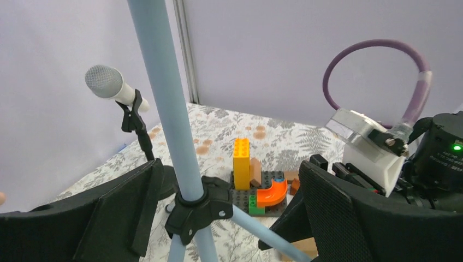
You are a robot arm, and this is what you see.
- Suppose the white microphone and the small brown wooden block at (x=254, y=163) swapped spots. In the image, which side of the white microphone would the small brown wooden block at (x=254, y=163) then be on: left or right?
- left
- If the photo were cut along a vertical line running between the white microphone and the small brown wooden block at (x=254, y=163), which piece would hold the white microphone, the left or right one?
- left
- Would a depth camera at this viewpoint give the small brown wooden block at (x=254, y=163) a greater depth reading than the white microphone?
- yes
